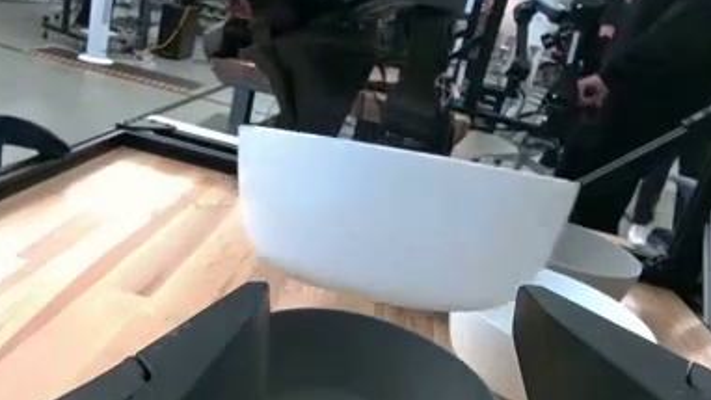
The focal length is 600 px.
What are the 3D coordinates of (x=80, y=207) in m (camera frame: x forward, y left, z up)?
(0.567, 0.260, -0.007)

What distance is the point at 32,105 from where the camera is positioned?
3705 mm

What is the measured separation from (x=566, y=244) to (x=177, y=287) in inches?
17.45

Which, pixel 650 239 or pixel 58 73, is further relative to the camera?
pixel 58 73

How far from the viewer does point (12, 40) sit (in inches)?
194.68

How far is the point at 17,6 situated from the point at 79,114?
2.068 metres

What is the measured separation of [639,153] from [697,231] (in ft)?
0.407

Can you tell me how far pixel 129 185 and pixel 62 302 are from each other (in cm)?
25.5

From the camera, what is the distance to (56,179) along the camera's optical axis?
0.615 metres

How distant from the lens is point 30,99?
376.8cm

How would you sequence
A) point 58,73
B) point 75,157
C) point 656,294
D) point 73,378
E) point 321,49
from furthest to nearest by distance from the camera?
point 58,73
point 656,294
point 75,157
point 73,378
point 321,49

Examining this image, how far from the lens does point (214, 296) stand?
0.477 m

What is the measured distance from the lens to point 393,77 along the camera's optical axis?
0.340 m

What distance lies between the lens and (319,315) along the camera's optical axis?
397mm

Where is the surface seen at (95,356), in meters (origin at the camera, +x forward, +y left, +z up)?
(0.372, 0.162, -0.098)

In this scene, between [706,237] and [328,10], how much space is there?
2.027 feet

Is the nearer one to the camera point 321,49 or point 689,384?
point 689,384

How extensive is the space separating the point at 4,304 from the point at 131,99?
4257 millimetres

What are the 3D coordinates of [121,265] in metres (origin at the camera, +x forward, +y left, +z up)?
(0.485, 0.189, -0.053)

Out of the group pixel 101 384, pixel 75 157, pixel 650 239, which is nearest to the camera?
pixel 101 384

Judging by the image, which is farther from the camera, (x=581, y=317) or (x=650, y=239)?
(x=650, y=239)

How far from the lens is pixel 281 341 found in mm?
388

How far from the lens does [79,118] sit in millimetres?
3688
